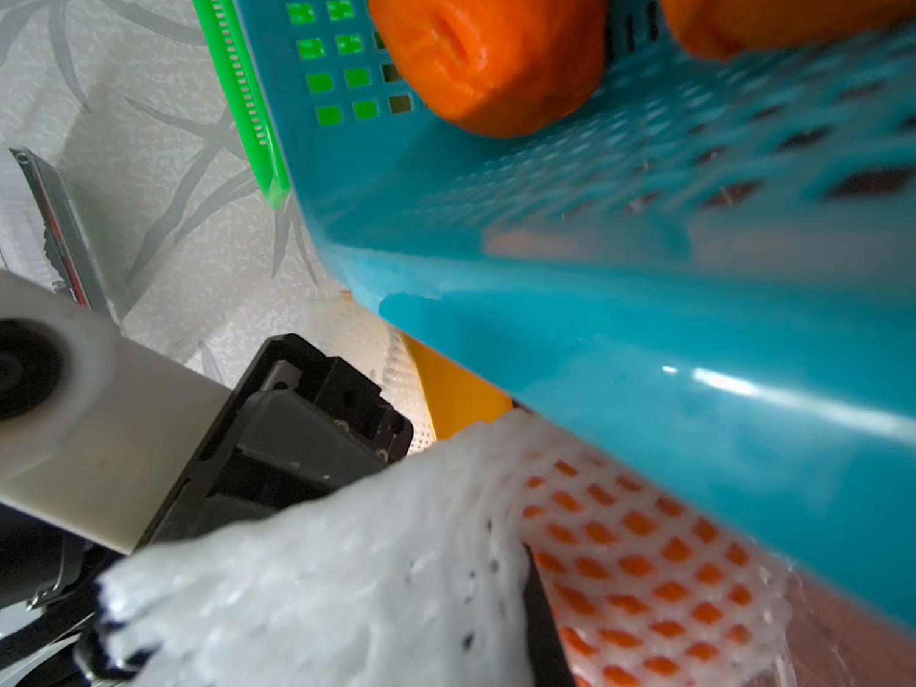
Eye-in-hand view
(1) How far does the hand need to go straight ahead to be even with the orange located at (489, 26), in millimetres?
Solution: 64 mm more.
(2) In which direction and by how much should the end effector translate sideways to align with the orange located at (489, 26), in millimetres?
Solution: From here, 3 mm left.
(3) Where does the orange located at (489, 26) lie vertically with respect to the gripper's line of approach, according to the wrist camera, in millimetres?
Solution: 105 mm up in the wrist view.
